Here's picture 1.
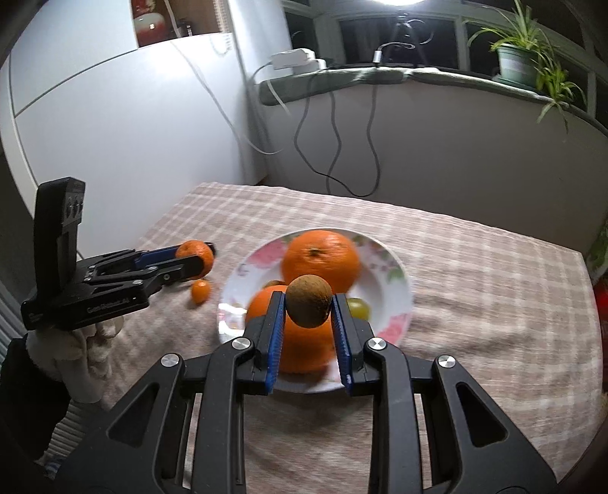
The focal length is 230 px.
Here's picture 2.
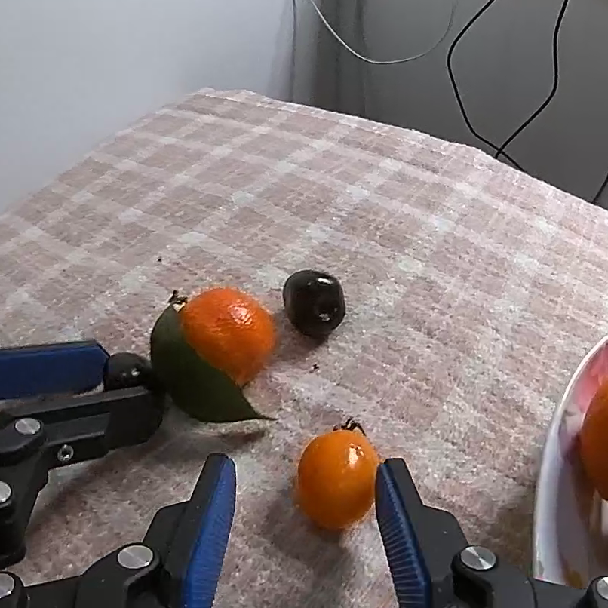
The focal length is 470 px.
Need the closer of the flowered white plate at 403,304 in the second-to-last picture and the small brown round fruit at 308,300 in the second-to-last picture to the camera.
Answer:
small brown round fruit
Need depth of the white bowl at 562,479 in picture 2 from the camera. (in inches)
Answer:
4.2
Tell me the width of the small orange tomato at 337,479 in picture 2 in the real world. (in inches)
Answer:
1.1
